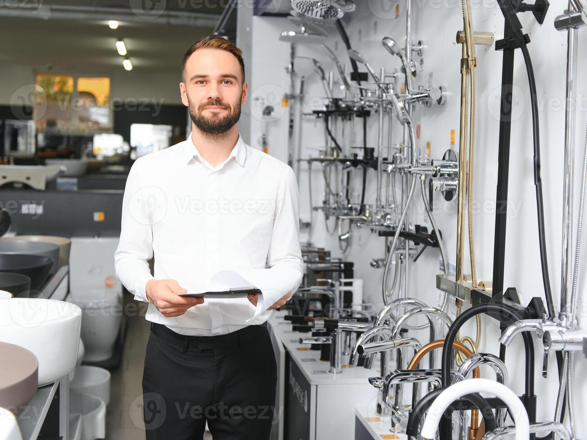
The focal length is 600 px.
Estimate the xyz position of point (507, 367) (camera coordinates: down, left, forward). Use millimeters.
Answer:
(440, -638, 1770)

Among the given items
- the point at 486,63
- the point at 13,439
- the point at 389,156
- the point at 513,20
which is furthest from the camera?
the point at 389,156

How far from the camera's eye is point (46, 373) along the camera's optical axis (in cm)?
152

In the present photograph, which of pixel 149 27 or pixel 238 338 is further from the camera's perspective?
pixel 149 27

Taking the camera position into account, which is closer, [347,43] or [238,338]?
[238,338]

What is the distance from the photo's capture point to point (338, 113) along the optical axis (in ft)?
11.2

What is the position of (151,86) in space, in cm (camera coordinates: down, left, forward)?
(-262, 278, 1171)

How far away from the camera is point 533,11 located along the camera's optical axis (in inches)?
60.0

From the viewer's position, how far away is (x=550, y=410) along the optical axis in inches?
60.2

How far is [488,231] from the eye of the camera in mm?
1895

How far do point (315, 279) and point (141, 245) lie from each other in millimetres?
1539

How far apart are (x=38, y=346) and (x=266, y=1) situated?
286cm

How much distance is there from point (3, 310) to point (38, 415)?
0.37 m

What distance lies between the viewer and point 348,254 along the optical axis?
11.7 ft

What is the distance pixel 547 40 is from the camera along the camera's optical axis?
158 centimetres

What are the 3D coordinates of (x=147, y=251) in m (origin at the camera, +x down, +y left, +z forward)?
(0.09, 0.42, 1.72)

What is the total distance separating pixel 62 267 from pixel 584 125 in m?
2.52

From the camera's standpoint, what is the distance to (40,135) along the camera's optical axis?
11.4 m

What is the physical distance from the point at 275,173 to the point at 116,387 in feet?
8.66

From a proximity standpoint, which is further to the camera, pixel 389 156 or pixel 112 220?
pixel 112 220

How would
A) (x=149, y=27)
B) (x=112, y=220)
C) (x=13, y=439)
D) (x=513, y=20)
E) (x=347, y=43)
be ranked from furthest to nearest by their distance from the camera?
(x=149, y=27) > (x=112, y=220) > (x=347, y=43) > (x=513, y=20) > (x=13, y=439)

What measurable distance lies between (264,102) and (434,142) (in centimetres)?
200

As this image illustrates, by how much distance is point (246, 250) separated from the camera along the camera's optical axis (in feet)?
5.55
